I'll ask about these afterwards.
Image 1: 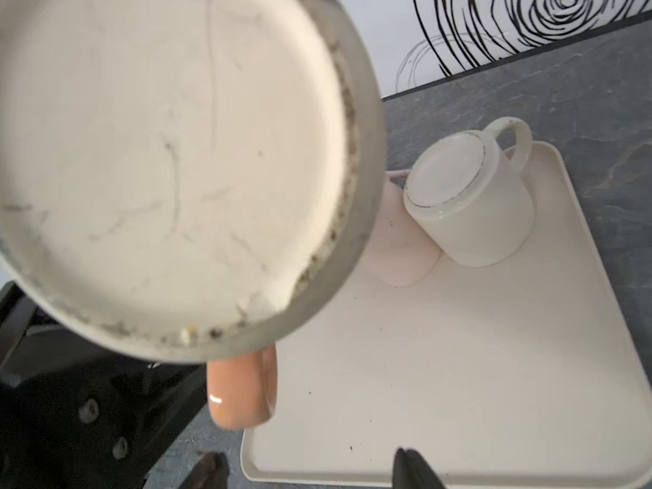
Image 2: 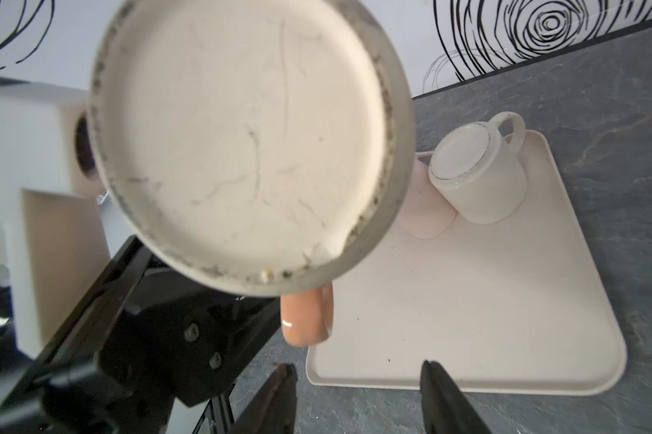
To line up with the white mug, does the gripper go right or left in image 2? right
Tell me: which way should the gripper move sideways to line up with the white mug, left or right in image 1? right
